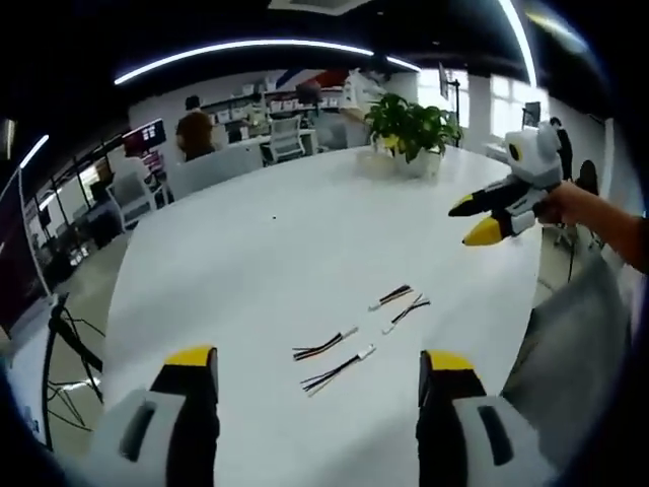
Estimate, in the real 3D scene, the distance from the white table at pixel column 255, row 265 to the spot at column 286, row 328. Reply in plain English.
The Euclidean distance from the white table at pixel column 255, row 265 to the spot at column 286, row 328 measures 16.4 cm.

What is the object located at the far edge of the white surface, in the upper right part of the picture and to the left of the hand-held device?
It is a leafy green plant in a white pot.

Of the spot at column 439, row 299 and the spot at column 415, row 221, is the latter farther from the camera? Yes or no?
yes

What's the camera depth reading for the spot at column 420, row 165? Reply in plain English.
The estimated depth of the spot at column 420, row 165 from the camera is 69.3 cm.

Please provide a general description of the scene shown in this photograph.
The photograph shows a wide-angle view of an office in which a large white surface bears several short bundles of wires and a leafy green plant. A pair of gripper fingers with yellow tips appears at the bottom, and a person's arm on the right holds a similar device. Chairs, shelves and people are visible in the background beneath bright strip lights.

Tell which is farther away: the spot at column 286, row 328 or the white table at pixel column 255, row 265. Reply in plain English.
From the camera's viewpoint, the farther of the spot at column 286, row 328 and the white table at pixel column 255, row 265 is the white table at pixel column 255, row 265.

